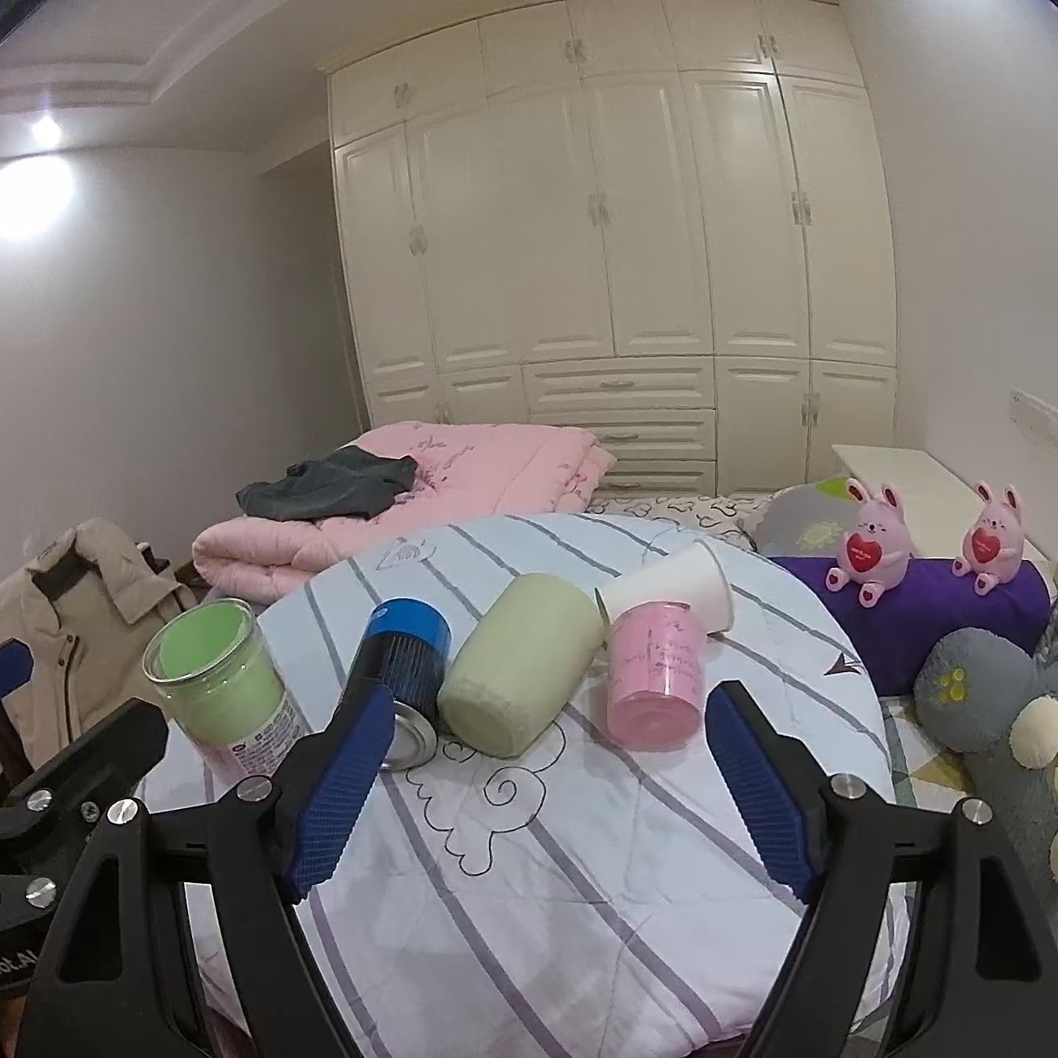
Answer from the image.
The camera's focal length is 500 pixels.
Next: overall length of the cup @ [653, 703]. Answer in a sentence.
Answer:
It's about 0.088 metres long.
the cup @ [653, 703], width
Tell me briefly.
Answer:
Looks like 0.052 metres.
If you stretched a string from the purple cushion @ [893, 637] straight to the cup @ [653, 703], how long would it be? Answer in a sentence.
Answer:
I'd say 0.567 metres.
